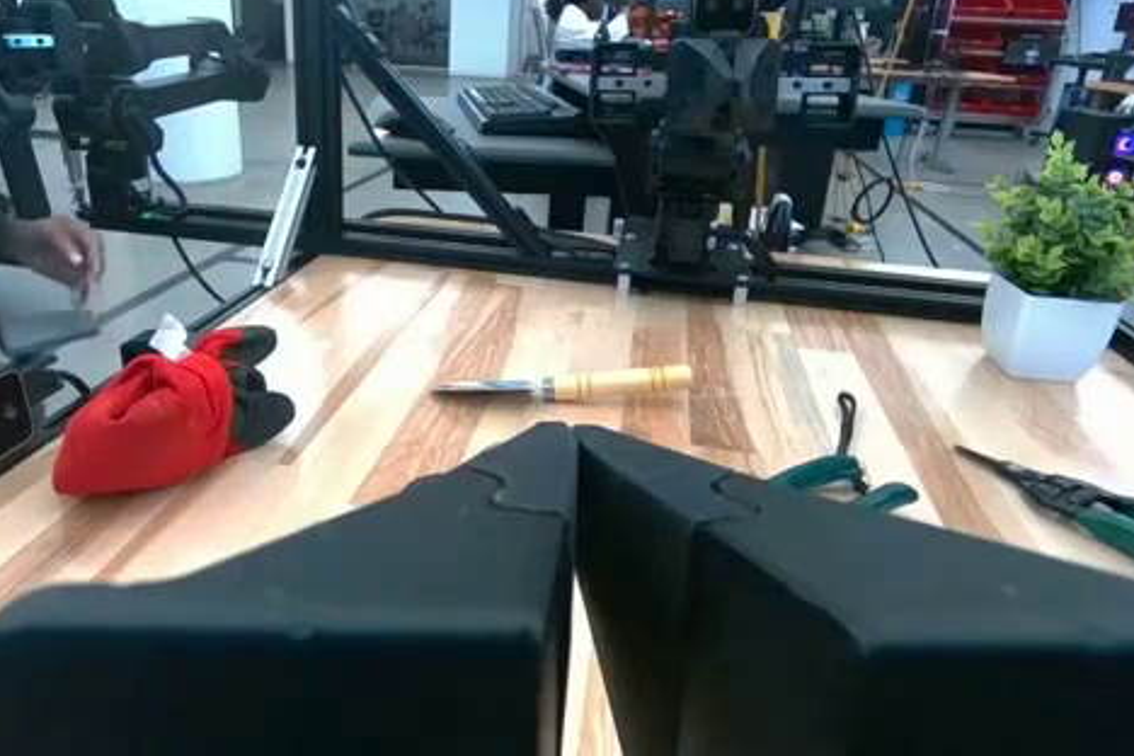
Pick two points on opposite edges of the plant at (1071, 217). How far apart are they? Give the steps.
Real size ~ 9.6 cm
Edges: (1069, 296), (1073, 160)
Size in the image = sqrt((1073 - 1069)**2 + (296 - 160)**2) = 136 px
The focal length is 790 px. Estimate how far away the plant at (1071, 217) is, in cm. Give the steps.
Distance from the camera = focal length * real size / size in the image = 790 * 9.6 / 136 = 55.8 cm
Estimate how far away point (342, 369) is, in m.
0.555
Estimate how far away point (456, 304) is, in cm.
69.1
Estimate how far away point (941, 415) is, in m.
0.534
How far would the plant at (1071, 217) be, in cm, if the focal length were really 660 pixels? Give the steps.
Distance from the camera = focal length * real size / size in the image = 660 * 9.6 / 136 = 46.6 cm
